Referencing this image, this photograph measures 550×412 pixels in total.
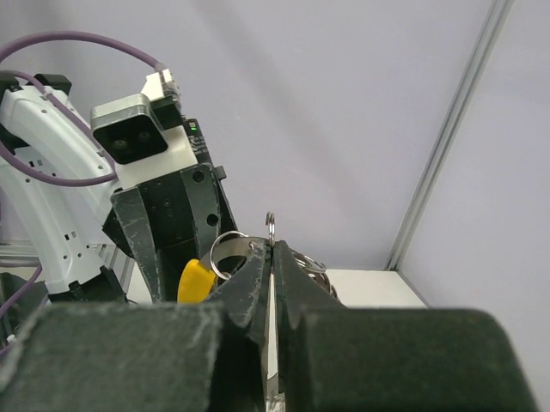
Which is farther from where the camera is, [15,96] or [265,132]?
[265,132]

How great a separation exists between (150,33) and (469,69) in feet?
2.326

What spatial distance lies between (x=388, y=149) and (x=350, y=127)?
5.02 inches

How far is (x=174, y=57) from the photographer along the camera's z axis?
0.647 metres

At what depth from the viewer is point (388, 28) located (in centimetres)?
70.7

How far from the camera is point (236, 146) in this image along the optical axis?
0.752 m

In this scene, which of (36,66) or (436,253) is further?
(436,253)

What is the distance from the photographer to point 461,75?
2.603 ft

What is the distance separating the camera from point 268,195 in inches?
32.47

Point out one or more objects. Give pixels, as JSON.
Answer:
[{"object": "small split ring", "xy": [270, 225]}]

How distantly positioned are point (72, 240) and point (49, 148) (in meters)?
0.138

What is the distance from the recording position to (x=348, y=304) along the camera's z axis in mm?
780

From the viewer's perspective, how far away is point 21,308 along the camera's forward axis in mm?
594

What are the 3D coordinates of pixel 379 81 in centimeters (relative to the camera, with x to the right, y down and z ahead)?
(23.4, -28.8, 75.7)

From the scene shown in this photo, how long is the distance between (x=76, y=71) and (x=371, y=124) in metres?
0.632

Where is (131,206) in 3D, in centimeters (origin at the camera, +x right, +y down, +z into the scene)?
(-9.9, -0.1, 22.9)

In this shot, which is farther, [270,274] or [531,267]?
[531,267]

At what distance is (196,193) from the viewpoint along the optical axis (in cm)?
22.9
